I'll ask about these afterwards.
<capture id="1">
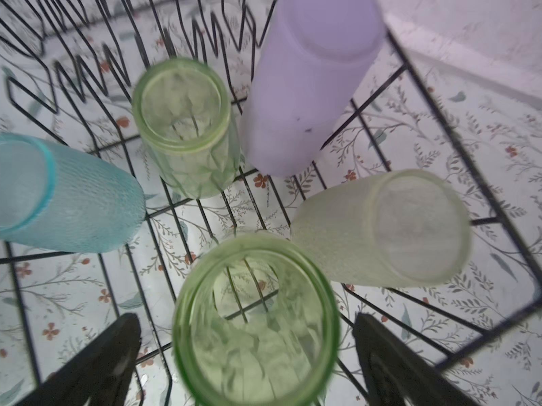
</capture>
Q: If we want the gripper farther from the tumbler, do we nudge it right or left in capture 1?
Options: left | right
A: right
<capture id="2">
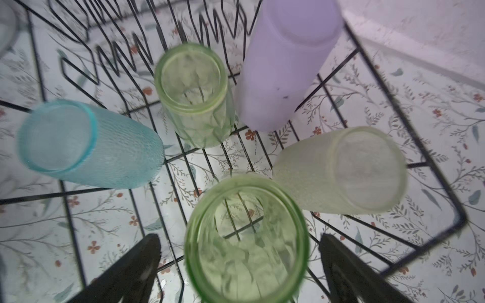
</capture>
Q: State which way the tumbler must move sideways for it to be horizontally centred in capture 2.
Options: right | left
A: right
